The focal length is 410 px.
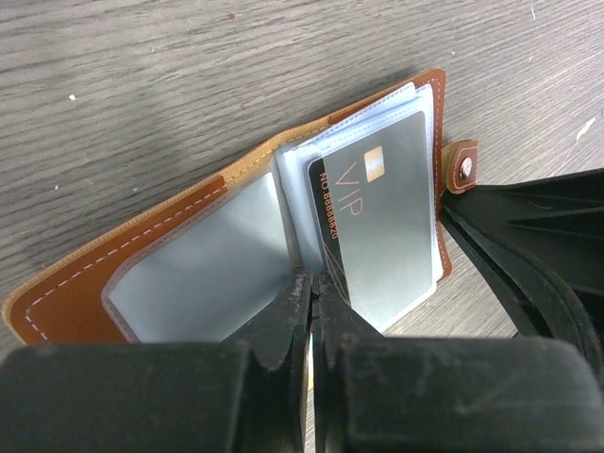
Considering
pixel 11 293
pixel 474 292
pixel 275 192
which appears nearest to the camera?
pixel 11 293

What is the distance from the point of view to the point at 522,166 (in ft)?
0.793

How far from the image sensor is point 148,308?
11.6 centimetres

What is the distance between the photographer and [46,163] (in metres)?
0.095

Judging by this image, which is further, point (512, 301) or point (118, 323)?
point (512, 301)

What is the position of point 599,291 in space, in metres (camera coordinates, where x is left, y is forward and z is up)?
(-0.087, 0.115, -0.019)

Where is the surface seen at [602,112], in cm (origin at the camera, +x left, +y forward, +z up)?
(-22.6, 29.6, 8.5)

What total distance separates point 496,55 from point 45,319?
8.16 inches

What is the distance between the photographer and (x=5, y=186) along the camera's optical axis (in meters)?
0.091

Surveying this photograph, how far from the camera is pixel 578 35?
0.234 meters

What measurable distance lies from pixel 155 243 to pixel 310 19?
0.266 feet

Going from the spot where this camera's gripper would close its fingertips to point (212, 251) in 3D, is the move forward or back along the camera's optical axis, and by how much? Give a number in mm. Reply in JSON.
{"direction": "back", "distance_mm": 27}

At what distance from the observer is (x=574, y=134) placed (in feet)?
0.904

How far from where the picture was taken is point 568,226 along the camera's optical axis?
5.73 inches

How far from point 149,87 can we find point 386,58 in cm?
8.7

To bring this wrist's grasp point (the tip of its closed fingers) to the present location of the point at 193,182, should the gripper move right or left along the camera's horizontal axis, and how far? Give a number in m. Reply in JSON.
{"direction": "left", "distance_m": 0.034}

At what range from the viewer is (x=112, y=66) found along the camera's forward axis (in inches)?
3.81

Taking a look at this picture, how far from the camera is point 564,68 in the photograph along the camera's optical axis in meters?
0.237

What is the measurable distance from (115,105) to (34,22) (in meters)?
0.022

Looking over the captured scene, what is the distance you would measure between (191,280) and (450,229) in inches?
4.63

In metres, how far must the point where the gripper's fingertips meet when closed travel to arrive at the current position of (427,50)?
0.101

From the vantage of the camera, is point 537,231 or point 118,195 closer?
point 118,195

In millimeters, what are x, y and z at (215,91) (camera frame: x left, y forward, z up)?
(24, 114, 37)

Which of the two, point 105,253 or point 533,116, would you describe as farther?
point 533,116

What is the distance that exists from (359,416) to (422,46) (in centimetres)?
15.8

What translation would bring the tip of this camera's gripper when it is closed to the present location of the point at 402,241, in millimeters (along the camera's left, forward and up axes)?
(-38, 14, 13)

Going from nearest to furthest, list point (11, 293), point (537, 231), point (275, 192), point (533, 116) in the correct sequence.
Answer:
point (11, 293) → point (275, 192) → point (537, 231) → point (533, 116)
